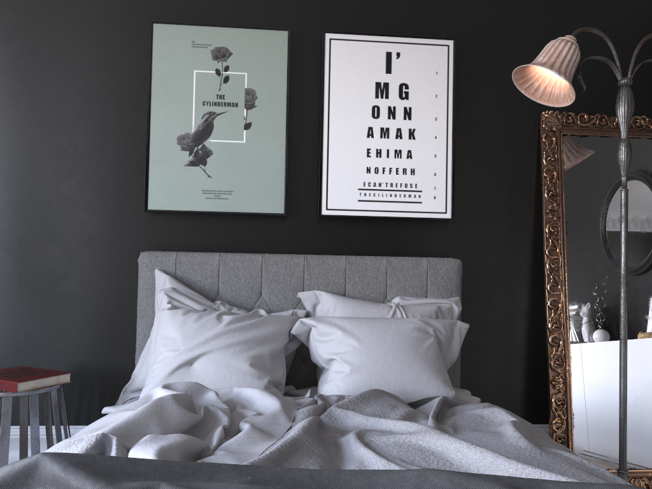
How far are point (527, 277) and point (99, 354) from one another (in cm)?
251

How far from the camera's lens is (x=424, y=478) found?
129 cm

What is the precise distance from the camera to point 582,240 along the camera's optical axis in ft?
10.9

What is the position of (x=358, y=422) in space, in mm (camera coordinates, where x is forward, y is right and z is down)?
(1890, 108, 558)

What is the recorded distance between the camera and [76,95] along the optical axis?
3.17 meters

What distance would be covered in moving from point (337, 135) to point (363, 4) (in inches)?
31.9

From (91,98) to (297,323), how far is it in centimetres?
175

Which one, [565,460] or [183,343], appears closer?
[565,460]

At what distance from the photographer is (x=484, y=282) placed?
3.35 meters

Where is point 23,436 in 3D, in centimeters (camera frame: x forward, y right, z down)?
(278, -149, 89)

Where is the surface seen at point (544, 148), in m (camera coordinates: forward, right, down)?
(3.35, 1.29, -0.64)

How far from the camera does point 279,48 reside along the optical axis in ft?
10.6

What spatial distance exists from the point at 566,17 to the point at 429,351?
2.29 meters

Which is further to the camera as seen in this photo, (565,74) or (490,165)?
(490,165)

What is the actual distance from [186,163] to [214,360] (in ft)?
4.08

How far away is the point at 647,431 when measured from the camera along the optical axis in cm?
321

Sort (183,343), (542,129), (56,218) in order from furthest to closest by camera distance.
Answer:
(542,129)
(56,218)
(183,343)

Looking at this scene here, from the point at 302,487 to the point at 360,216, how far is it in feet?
6.97

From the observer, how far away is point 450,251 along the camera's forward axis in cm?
333

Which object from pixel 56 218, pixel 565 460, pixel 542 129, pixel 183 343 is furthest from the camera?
pixel 542 129

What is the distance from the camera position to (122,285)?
3.17 meters

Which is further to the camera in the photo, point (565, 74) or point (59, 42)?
point (59, 42)

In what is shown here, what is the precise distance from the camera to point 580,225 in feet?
10.9
